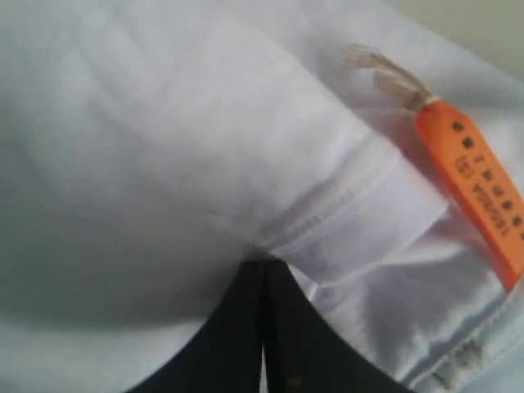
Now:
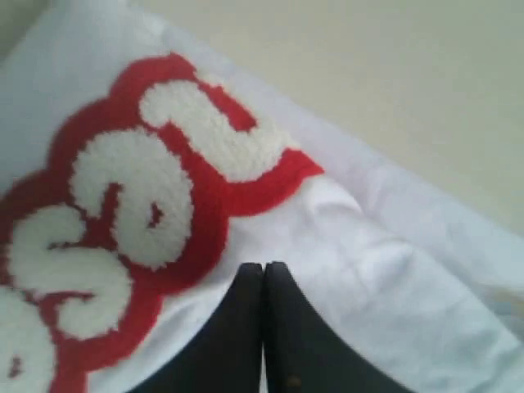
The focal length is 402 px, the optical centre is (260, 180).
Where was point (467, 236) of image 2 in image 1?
out of view
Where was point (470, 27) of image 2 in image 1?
out of view
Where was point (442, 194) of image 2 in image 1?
out of view
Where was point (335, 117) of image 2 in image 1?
out of view
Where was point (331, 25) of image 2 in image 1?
out of view
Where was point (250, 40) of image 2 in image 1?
out of view
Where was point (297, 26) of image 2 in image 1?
out of view
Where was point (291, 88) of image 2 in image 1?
out of view
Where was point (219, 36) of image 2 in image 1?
out of view
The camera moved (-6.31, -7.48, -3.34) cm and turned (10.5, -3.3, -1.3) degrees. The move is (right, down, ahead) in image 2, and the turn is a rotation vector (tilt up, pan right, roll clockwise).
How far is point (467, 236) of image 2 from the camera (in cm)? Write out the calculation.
Same point in image 1: out of view, so can't triangulate
Depth ≈ 17.0 cm
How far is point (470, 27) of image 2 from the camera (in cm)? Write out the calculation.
Same point in image 1: out of view, so can't triangulate
Depth ≈ 18.0 cm
